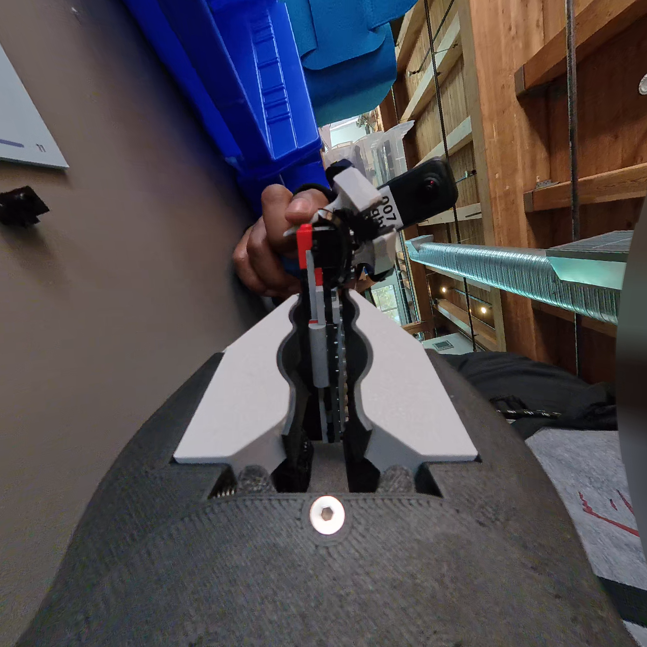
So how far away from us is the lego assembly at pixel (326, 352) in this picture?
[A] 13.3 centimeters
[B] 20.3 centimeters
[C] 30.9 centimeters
[A]
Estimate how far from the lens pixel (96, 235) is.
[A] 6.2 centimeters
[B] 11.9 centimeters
[B]
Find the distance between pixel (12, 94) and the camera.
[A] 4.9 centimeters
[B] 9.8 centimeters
[B]
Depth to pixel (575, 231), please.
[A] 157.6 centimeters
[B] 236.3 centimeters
[B]
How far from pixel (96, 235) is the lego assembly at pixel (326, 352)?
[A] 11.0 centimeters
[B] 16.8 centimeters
[A]
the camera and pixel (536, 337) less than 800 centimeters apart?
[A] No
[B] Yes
[B]
